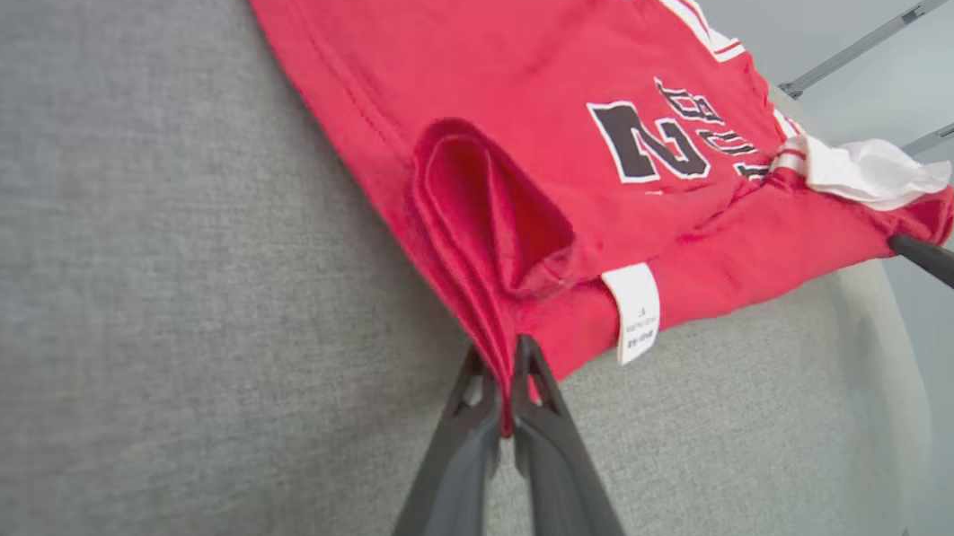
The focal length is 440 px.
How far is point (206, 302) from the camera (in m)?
0.10
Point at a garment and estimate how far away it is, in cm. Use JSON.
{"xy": [557, 128], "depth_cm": 18.6}
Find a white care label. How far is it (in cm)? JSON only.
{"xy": [629, 281], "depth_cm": 15.0}
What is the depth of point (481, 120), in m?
0.16
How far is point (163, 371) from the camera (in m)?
0.09
